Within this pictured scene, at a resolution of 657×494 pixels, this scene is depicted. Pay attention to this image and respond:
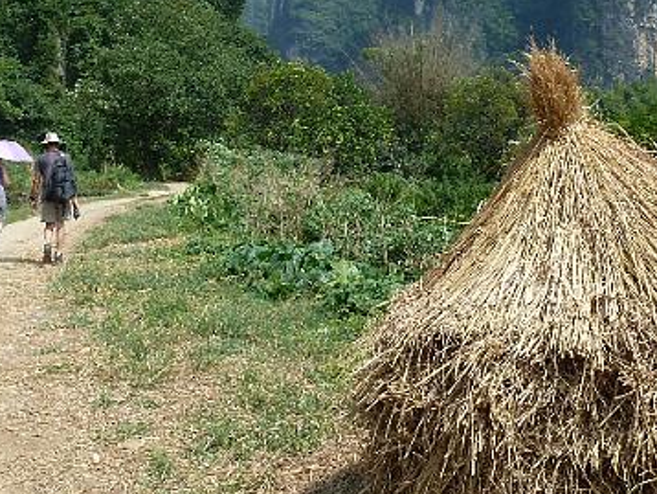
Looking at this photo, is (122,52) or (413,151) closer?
(413,151)

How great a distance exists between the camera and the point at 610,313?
12.7 feet

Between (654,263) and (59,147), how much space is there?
430 inches

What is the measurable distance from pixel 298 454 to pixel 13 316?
17.0ft

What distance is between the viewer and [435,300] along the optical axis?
4.42 m

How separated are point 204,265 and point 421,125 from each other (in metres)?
18.4

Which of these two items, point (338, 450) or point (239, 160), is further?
point (239, 160)

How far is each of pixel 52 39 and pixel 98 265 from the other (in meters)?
31.7

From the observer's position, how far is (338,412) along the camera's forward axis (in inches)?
260

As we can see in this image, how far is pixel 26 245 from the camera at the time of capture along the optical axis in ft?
52.9

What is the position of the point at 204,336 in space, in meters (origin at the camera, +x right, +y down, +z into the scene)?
(-0.98, 0.70, 8.74)

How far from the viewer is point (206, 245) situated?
13350 mm

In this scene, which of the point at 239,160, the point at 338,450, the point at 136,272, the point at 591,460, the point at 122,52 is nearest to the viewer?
the point at 591,460

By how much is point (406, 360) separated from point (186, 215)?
1296 cm

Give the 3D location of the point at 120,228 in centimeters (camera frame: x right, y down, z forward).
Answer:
(-318, -30, 1674)

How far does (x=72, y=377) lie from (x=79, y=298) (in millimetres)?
2967

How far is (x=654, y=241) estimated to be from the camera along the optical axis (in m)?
4.19

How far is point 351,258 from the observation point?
1230 cm

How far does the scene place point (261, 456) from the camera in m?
6.04

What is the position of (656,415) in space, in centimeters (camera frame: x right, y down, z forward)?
(113, 58, 374)

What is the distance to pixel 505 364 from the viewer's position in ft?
12.8

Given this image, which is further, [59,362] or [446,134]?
[446,134]

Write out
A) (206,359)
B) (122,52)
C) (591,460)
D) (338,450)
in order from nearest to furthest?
(591,460)
(338,450)
(206,359)
(122,52)
